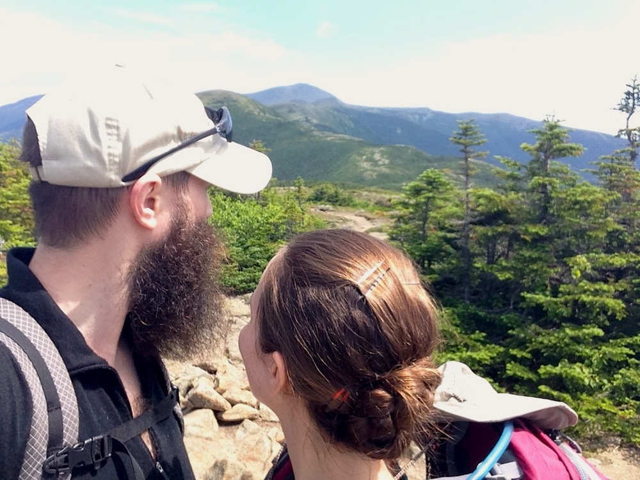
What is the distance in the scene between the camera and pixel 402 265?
50.2 inches

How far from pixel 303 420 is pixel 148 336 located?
2.14 ft

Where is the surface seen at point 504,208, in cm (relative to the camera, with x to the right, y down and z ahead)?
(336, -57, 855)

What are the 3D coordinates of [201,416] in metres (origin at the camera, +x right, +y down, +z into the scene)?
(-1.20, 1.80, 4.76)

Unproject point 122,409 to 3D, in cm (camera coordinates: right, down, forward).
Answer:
(-58, 50, 139)

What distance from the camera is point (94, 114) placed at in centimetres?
132

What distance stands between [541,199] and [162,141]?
805cm

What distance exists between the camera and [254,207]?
17.1 metres

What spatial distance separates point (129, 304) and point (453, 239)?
8.69 meters

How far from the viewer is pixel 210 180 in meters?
1.60

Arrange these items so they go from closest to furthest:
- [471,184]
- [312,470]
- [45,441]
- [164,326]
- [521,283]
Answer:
[45,441], [312,470], [164,326], [521,283], [471,184]

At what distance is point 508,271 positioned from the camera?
8086mm

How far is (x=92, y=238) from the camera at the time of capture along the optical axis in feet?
4.62

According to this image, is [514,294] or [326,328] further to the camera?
[514,294]

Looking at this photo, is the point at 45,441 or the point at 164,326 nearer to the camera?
the point at 45,441

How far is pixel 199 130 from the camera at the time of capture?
1.56m

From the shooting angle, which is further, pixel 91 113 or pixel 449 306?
pixel 449 306

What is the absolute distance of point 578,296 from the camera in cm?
707

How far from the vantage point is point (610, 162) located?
1029cm

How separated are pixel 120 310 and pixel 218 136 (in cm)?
68

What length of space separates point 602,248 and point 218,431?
24.6ft

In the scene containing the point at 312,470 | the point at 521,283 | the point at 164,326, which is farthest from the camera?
the point at 521,283

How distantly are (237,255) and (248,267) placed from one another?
523mm
